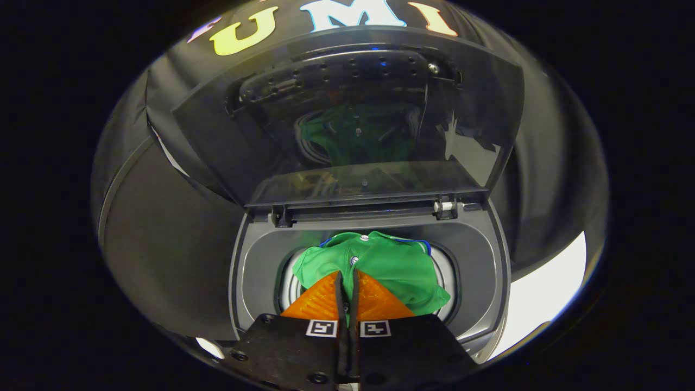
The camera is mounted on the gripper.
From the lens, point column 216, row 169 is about 18.8 centimetres away.
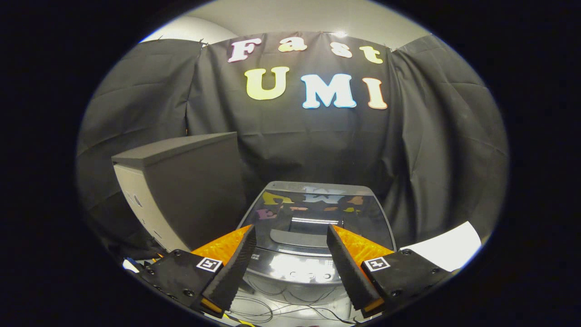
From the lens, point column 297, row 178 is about 99.2 centimetres away.
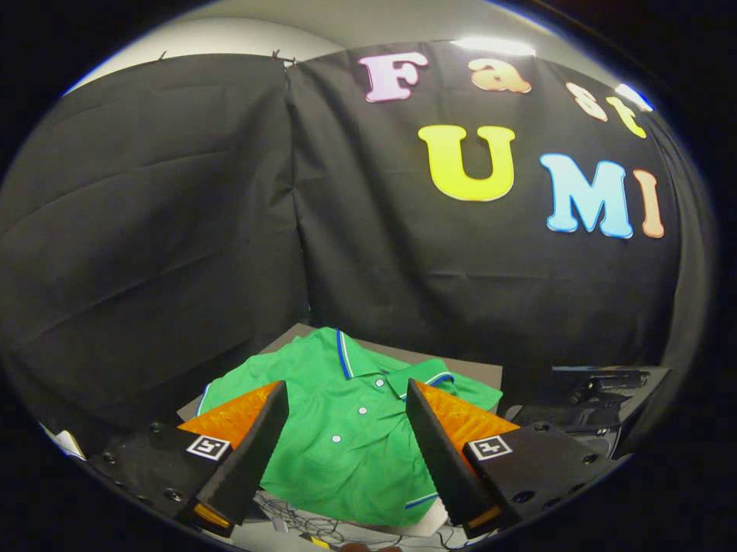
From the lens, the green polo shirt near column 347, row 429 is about 21.1 centimetres away.
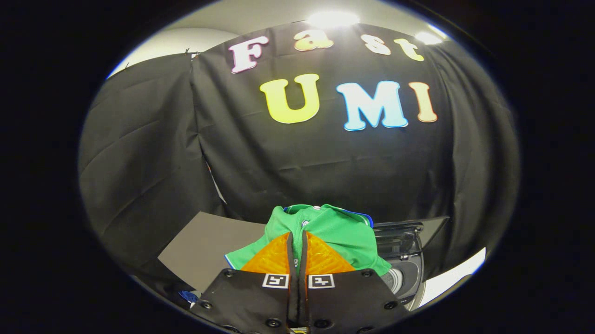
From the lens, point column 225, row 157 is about 86.6 centimetres away.
